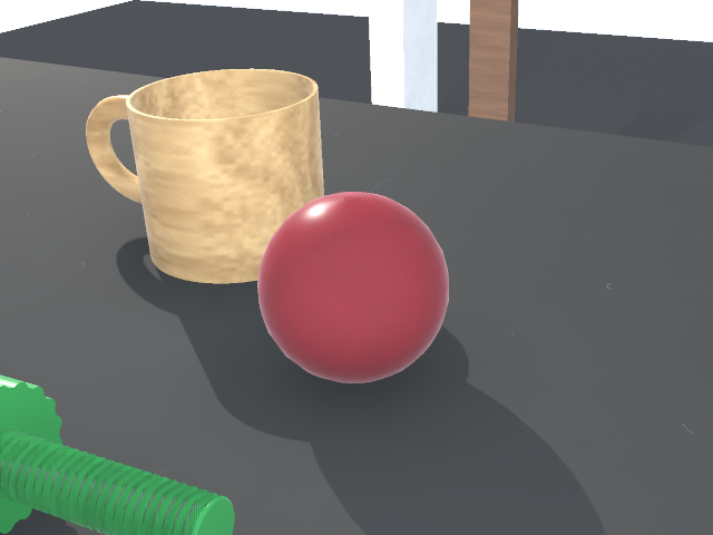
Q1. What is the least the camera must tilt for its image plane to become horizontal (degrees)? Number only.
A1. 64

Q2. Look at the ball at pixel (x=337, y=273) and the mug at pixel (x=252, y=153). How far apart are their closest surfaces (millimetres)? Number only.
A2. 45

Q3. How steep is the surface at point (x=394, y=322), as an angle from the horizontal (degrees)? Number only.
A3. 89

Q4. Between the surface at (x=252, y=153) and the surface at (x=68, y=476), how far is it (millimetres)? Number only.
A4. 149

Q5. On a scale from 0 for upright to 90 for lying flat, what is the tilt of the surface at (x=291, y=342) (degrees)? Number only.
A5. 13

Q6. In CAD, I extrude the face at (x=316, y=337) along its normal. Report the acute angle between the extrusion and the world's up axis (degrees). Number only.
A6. 90

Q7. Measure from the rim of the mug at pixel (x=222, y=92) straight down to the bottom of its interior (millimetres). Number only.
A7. 60

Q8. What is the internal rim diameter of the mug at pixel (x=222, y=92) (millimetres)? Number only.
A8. 69

